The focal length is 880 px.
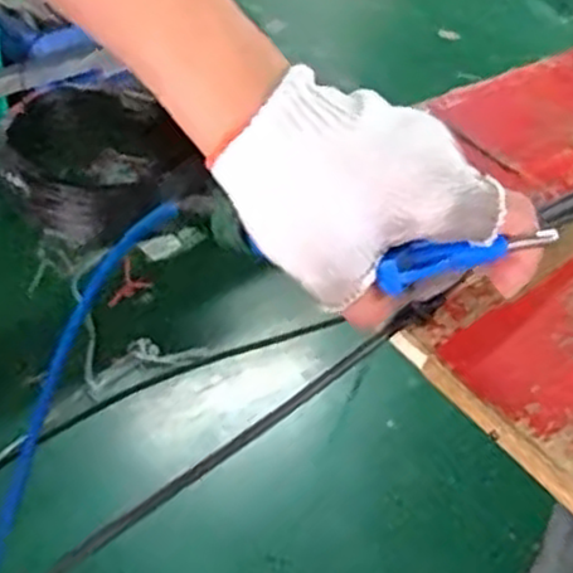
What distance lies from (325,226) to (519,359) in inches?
4.87

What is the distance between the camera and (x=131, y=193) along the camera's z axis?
165.8 cm

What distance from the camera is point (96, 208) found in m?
1.63

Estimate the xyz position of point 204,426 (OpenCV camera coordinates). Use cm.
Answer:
(-11.9, 20.7, 135.4)

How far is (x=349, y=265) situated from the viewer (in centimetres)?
37.1

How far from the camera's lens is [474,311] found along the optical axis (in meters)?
0.45

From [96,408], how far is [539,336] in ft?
3.28

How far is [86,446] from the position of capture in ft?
4.29

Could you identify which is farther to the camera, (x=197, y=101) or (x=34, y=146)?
(x=34, y=146)

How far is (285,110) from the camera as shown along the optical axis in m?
0.36

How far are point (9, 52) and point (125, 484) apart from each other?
97.1 centimetres

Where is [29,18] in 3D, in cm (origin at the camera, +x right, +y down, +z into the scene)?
(-58.3, -61.6, 204.1)

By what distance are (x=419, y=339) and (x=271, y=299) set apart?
3.888 feet

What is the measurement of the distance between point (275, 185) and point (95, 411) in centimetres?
102.5

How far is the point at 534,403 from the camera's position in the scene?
0.40 m

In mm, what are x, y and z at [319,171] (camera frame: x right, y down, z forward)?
(14, -48, 365)

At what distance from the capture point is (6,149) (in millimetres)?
1641

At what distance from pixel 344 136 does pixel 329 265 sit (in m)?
0.05

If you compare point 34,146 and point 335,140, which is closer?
point 335,140

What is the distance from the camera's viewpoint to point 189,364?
143.0 centimetres
